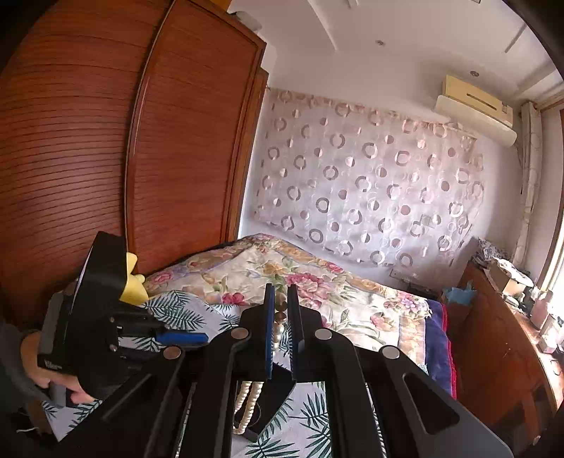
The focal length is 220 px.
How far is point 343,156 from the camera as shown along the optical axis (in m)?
1.859

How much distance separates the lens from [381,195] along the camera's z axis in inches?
70.51

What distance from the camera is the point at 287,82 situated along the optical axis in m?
1.881

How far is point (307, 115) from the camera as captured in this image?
189.3 cm

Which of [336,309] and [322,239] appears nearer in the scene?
[336,309]

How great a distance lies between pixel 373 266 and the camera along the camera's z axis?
1.973m

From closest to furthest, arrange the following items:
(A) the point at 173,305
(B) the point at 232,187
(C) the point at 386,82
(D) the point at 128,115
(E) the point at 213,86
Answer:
(A) the point at 173,305, (D) the point at 128,115, (E) the point at 213,86, (B) the point at 232,187, (C) the point at 386,82

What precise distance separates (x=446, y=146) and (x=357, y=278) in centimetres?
144.7

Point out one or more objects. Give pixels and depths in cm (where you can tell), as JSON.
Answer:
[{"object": "wooden wardrobe", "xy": [106, 141], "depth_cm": 56.7}, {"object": "black box", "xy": [279, 391], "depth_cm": 27.4}, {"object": "cream pearl necklace", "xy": [280, 317]}]

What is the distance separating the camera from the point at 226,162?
4.041 ft

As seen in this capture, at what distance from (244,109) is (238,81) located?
0.626 feet

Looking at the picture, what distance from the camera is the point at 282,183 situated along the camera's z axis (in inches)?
86.31

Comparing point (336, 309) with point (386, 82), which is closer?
point (336, 309)

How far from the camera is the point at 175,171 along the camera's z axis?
0.922 m

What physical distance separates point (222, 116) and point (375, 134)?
1.364 metres

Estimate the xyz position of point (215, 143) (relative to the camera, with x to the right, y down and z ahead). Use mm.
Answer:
(-363, -520, 1087)

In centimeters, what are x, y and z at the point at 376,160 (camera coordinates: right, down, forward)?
(85.8, -69.4, 173.0)

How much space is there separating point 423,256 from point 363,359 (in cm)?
208.5
